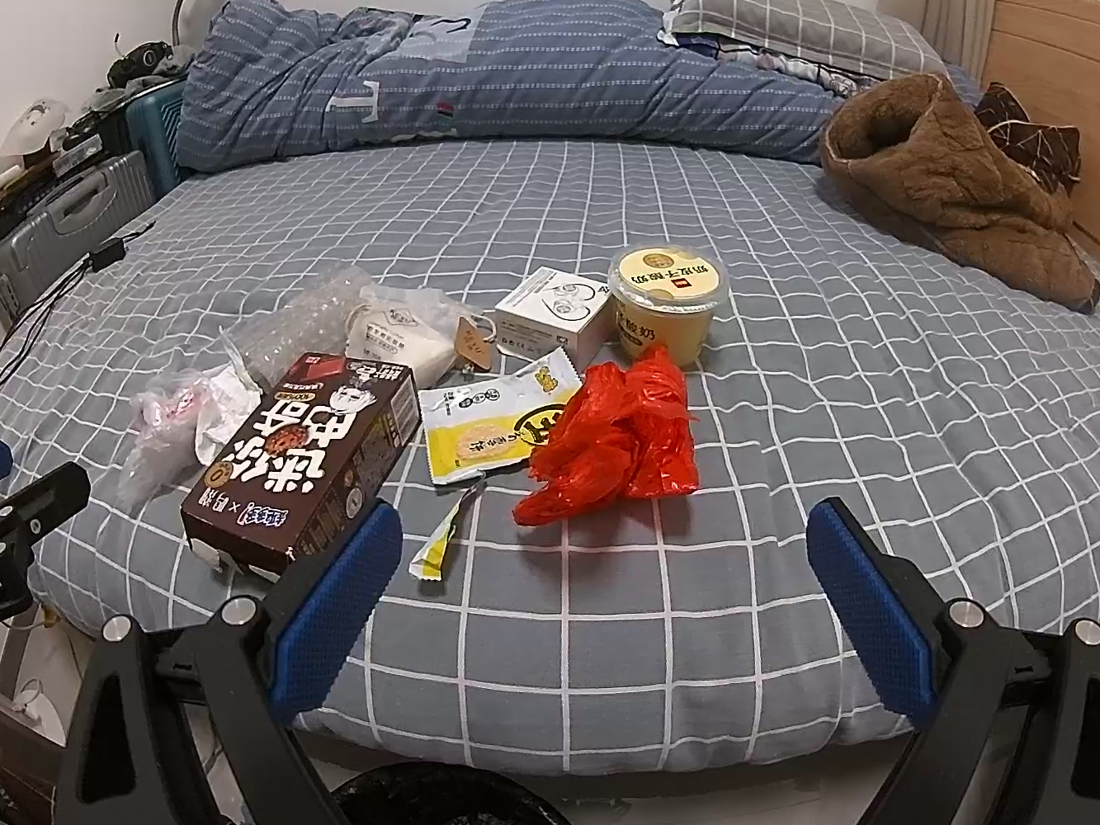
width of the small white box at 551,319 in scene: 3.4 inches.
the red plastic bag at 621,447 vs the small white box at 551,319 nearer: The red plastic bag.
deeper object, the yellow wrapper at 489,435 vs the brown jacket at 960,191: The brown jacket.
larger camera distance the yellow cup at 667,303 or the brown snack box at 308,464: The yellow cup.
